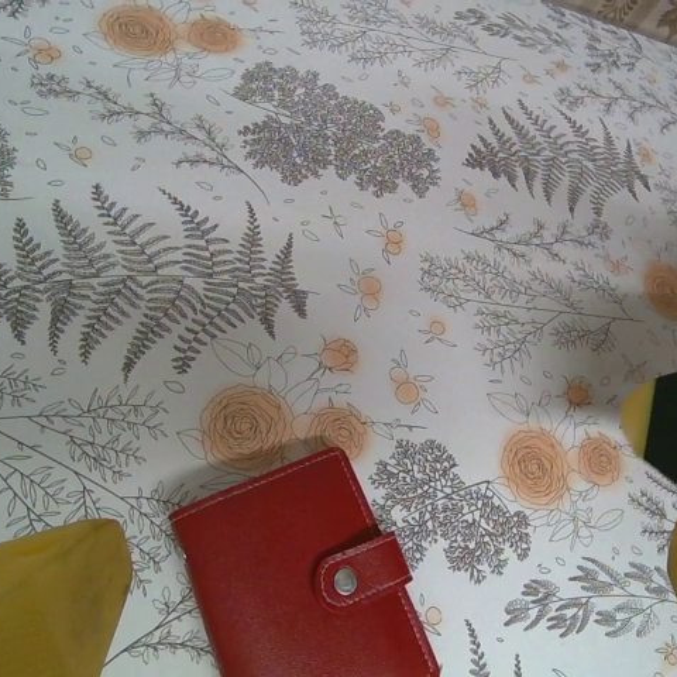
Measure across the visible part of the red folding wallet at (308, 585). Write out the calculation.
Physical span ≈ 8.0 cm
Edges: (203, 620), (403, 555)
Span in the image = √((403 - 203)² + (620 - 555)²) = 210 px
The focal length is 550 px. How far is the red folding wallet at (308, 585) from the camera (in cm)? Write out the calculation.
Depth = focal length · physical span / span in the image = 550 · 8.0 / 210 = 21.0 cm
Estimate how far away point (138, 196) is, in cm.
27.1
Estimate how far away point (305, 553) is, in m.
0.217
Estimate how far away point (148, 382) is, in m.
0.239
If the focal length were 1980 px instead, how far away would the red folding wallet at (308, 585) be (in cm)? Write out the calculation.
Depth = focal length · physical span / span in the image = 1980 · 8.0 / 210 = 75.4 cm
